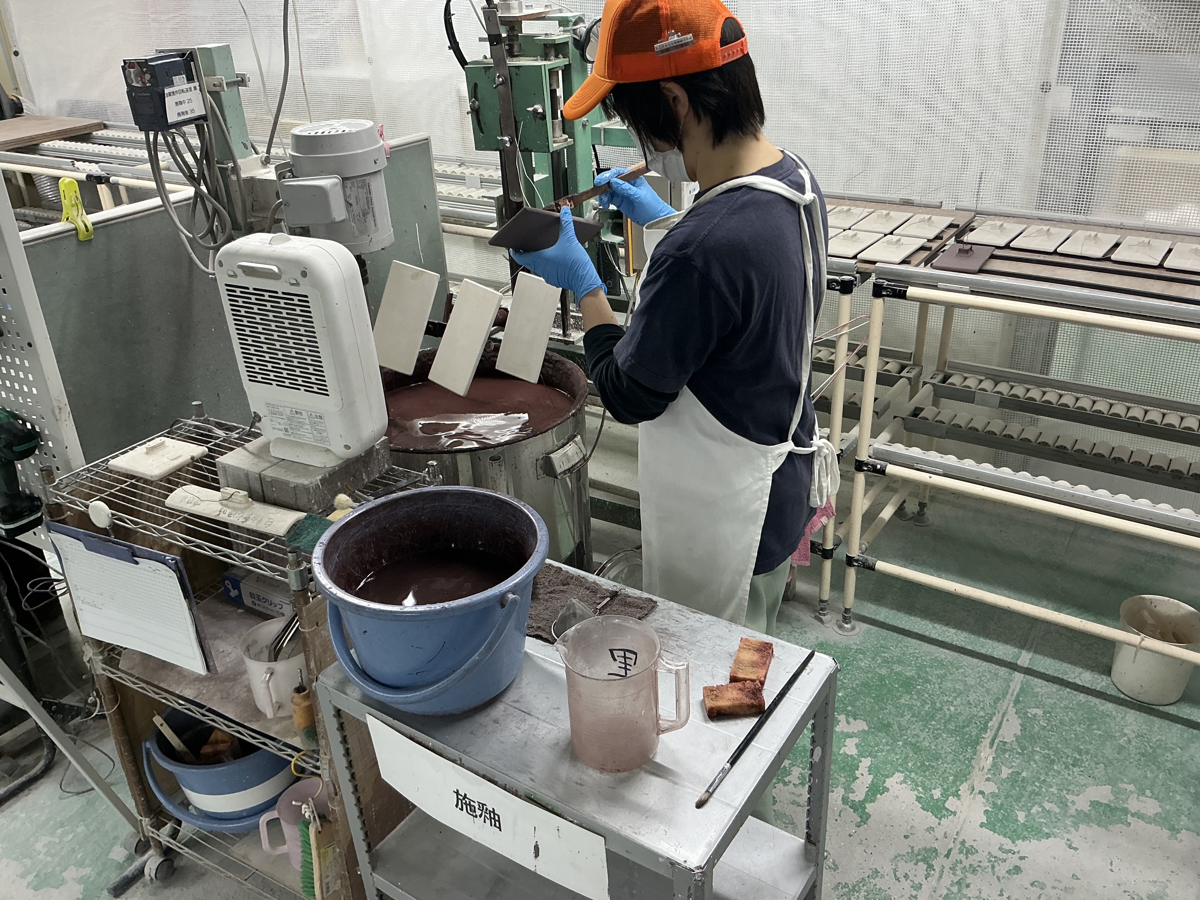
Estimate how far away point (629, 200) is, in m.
1.498
